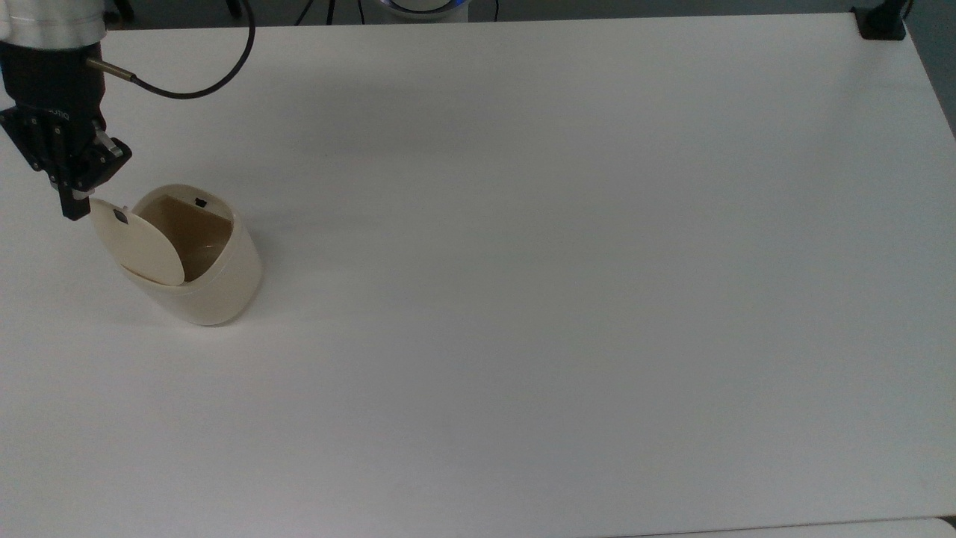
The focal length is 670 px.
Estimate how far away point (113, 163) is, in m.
0.587
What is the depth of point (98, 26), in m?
0.540
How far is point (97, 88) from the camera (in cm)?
56.9
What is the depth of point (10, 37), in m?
0.506
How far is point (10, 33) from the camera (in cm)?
50.4
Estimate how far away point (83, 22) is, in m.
0.522
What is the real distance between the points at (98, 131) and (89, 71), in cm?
5.3
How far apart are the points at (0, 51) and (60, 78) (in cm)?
4.5
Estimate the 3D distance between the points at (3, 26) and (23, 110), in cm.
10.9
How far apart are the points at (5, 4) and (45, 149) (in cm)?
14.2
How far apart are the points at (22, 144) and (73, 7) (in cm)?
16.9
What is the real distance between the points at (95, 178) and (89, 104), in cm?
6.8
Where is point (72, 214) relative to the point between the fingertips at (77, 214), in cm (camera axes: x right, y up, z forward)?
0.4, -0.1, -1.4
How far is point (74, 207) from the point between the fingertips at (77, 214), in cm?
1.7
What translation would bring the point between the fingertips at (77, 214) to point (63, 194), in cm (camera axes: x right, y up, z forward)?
0.1, 1.6, -2.5
